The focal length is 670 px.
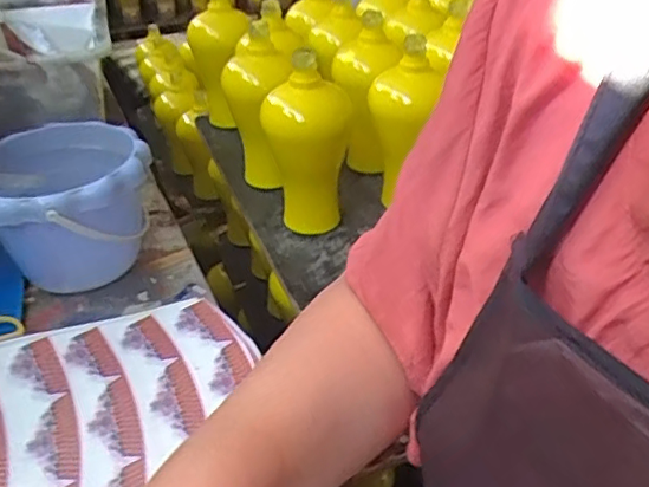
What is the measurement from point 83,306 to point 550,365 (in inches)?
18.73

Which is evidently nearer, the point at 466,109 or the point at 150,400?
the point at 466,109

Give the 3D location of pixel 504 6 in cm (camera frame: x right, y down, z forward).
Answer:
(7.0, -9.2, 25.9)

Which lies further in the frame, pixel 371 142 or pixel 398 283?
pixel 371 142

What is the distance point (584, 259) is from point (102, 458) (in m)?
0.358

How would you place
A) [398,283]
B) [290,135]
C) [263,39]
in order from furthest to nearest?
[263,39] > [290,135] > [398,283]

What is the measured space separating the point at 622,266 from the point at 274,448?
164mm

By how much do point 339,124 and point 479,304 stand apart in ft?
1.597

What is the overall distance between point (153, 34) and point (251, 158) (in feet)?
4.197

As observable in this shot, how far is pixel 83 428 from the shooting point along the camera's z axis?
0.475 m

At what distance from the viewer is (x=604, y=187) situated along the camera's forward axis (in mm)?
225

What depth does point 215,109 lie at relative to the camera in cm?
109.7

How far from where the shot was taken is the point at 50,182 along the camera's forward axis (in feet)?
2.075

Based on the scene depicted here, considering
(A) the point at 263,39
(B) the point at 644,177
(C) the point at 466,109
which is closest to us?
(B) the point at 644,177

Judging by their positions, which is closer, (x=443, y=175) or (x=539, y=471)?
(x=539, y=471)

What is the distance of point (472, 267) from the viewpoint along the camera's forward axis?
10.78 inches

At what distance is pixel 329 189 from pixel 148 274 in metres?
0.245

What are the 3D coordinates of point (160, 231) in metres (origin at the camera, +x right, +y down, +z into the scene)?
(-0.172, -0.013, 0.699)

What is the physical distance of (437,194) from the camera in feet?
0.937

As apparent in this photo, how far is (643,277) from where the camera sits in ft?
0.711

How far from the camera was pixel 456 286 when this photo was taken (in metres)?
0.286

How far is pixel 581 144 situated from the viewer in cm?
22.3

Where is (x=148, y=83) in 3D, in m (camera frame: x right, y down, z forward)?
(-0.489, -0.445, 1.854)
